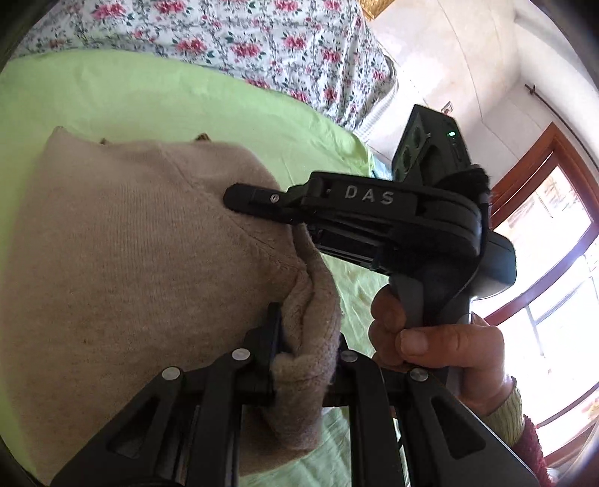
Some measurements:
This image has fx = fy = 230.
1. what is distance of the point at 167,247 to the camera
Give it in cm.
11 cm or so.
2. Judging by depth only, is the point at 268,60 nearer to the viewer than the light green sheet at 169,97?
nope
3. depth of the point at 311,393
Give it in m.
Around 0.07 m.
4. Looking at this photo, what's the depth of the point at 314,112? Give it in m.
Roughly 0.45 m.
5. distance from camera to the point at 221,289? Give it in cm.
Approximately 12 cm.
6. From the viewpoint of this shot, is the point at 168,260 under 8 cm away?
nope
